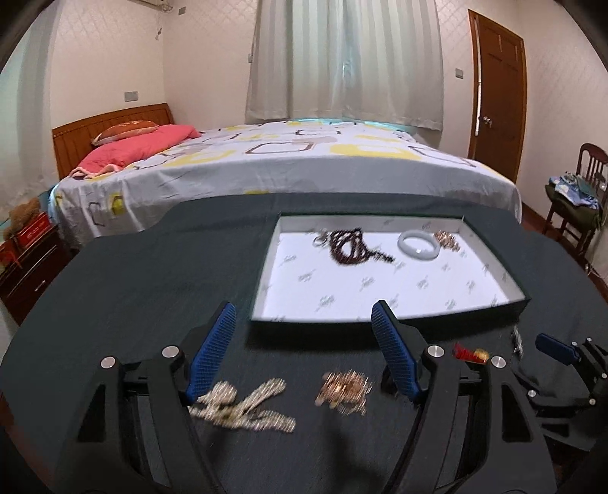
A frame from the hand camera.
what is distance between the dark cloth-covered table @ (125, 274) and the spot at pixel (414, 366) Roughly 39.9 cm in a straight line.
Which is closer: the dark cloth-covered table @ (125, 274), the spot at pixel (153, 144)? Pretty sure it's the dark cloth-covered table @ (125, 274).
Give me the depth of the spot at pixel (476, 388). Somewhere near 5.6 cm.
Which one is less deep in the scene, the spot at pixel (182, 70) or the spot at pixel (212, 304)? The spot at pixel (212, 304) is closest.
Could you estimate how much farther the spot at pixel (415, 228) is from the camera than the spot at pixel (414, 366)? Looks like 30.0 cm.
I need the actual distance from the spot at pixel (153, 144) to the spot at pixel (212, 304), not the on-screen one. I get 127.4 cm.
